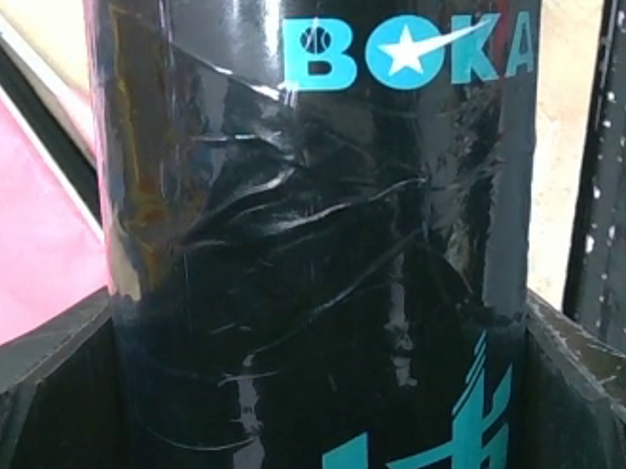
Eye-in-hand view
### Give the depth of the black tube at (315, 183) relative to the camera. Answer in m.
I'd say 0.08 metres.

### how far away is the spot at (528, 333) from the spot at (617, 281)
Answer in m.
About 0.22 metres, straight-line.

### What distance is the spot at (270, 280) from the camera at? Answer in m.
0.09 metres from the camera.

